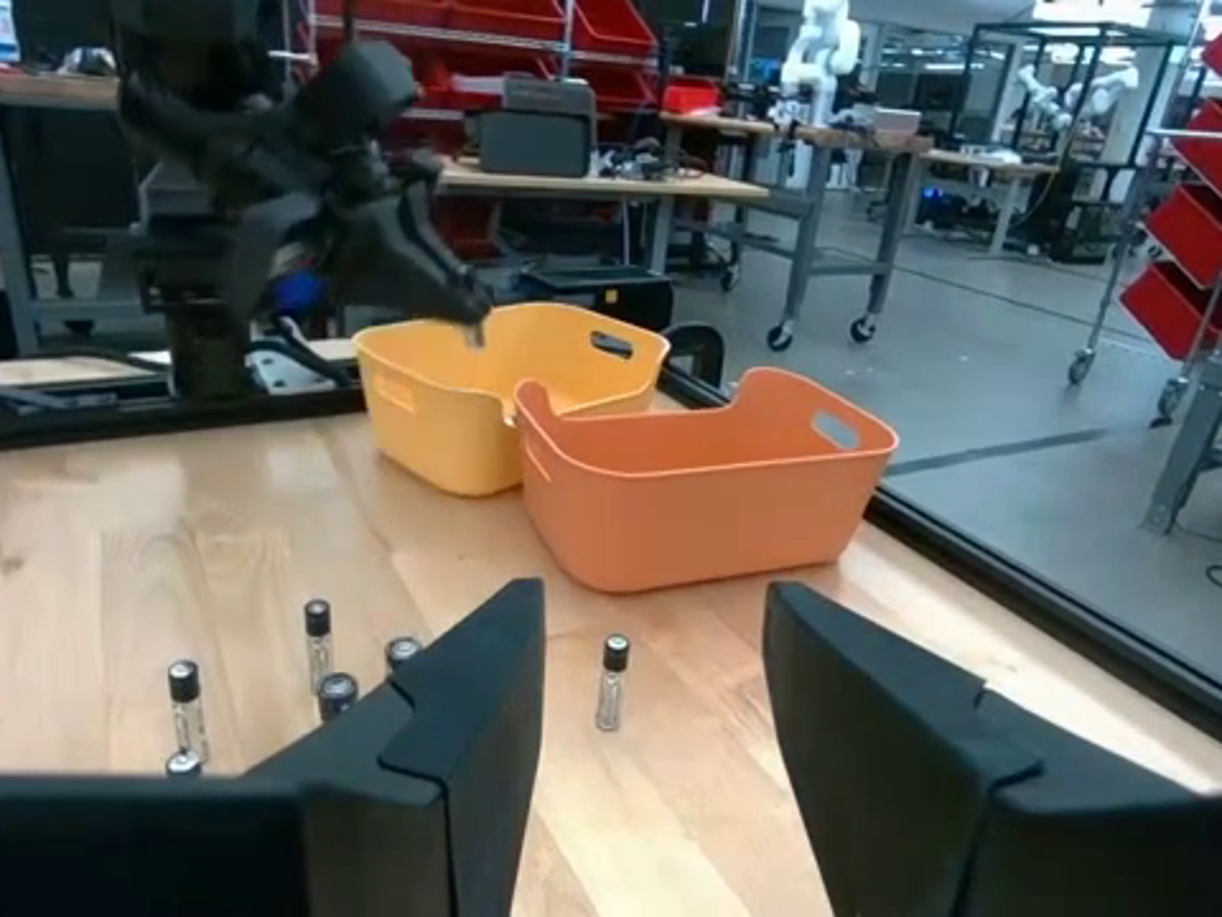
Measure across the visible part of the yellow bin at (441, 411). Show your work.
True size ≈ 20.1 cm
Edge pixels: (371, 420), (656, 376)
Size in pixels = √((656 − 371)² + (420 − 376)²) = 288 px
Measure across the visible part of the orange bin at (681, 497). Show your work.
True size ≈ 19.9 cm
Edge pixels: (524, 491), (885, 467)
Size in pixels = √((885 − 524)² + (491 − 467)²) = 362 px
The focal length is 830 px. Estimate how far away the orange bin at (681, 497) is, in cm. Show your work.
Distance = focal length × true size ÷ size in pixels = 830 × 19.9 ÷ 362 = 45.6 cm
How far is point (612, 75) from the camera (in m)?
4.139
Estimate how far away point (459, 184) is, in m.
2.806
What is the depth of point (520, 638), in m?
0.086
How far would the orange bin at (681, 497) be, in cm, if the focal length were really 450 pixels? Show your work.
Distance = focal length × true size ÷ size in pixels = 450 × 19.9 ÷ 362 = 24.7 cm
